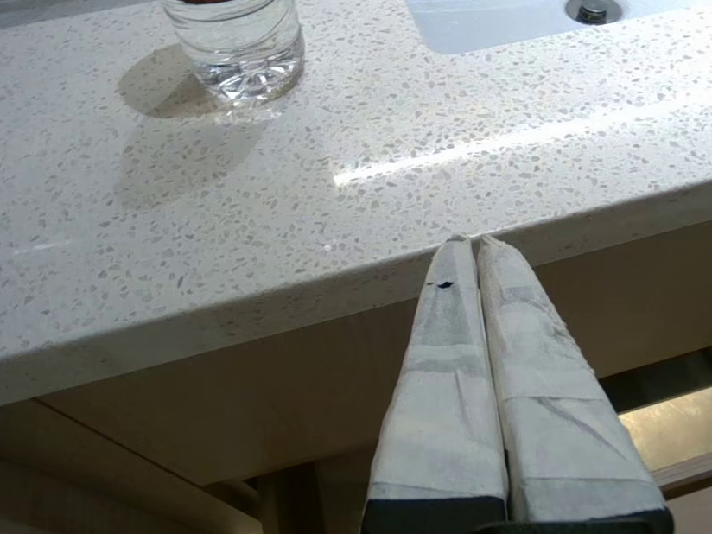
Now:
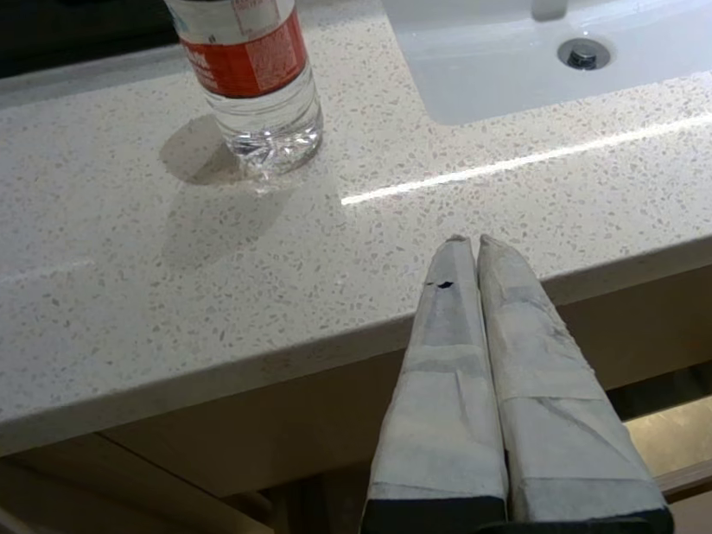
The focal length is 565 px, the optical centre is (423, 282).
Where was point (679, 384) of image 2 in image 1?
[692, 369]
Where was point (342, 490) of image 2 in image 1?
[336, 477]
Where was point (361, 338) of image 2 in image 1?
[345, 285]
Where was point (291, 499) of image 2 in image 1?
[281, 490]
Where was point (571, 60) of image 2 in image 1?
[580, 16]
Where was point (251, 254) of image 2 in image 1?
[217, 191]
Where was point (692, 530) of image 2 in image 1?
[708, 522]
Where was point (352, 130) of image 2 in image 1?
[338, 60]
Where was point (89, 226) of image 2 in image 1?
[31, 162]
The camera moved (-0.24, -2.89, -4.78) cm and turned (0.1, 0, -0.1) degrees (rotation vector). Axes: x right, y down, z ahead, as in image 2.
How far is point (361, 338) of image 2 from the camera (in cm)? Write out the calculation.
Same point in image 1: (345, 285)
Lens distortion: small
Without the rotation = (345, 285) rotated by (-0.1, 0, 0.1) degrees = (345, 286)
Disparity in y = 286 - 338 = -52 px
Pixels from centre = 286 - 282 = 4 px
Depth = (focal length * move down - pixels from centre * move ahead) / disparity = (565 * (-2.89) - 4 * (-4.78)) / (-52) = (-1632.85 - (-19.12)) / (-52) = -1613.73 / (-52) = 31.0 cm
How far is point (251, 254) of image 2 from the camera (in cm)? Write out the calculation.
Same point in image 1: (217, 191)
Lens distortion: small
Without the rotation = (217, 191) rotated by (-0.1, 0, 0.1) degrees = (217, 192)
Disparity in y = 192 - 254 = -62 px
Pixels from centre = 192 - 282 = -90 px
Depth = (focal length * move down - pixels from centre * move ahead) / disparity = (565 * (-2.89) - (-90) * (-4.78)) / (-62) = (-1632.85 - 430.2) / (-62) = -2063.05 / (-62) = 33.3 cm
